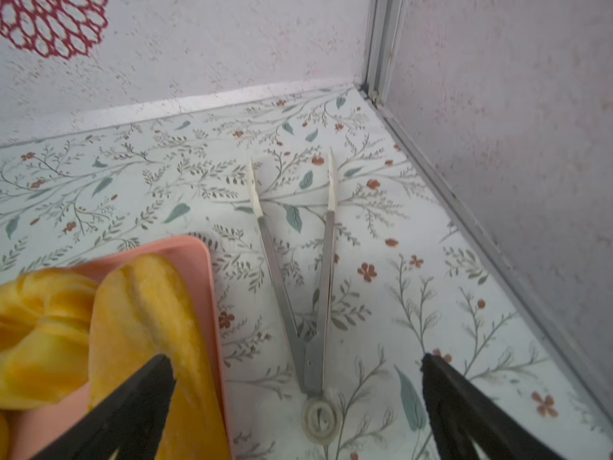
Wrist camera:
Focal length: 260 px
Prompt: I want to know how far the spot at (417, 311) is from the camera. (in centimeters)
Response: ~21.1 centimeters

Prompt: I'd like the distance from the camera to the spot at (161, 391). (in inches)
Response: ~3.4 inches

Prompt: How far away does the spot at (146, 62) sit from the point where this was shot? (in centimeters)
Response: ~37.5 centimeters

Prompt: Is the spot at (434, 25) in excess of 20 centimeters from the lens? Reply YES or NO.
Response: YES

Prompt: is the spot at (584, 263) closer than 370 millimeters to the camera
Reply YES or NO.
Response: YES

